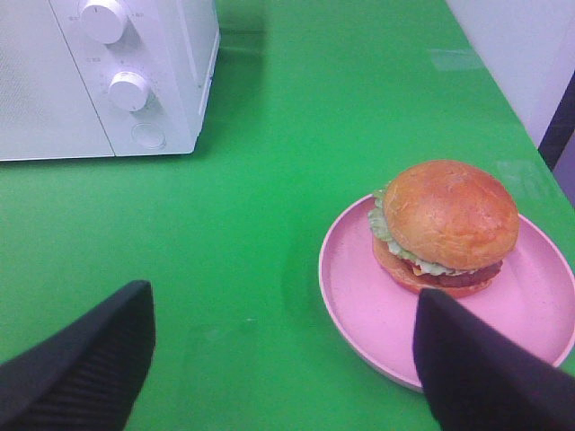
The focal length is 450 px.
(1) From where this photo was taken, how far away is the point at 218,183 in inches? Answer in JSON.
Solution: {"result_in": 19.6}
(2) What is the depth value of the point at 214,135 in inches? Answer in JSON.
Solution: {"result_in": 21.9}
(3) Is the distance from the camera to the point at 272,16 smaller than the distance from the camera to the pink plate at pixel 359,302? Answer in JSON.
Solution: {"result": false}
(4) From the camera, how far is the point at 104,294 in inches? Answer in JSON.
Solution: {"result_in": 16.0}
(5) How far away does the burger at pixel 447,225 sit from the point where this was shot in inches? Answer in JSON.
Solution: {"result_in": 12.8}
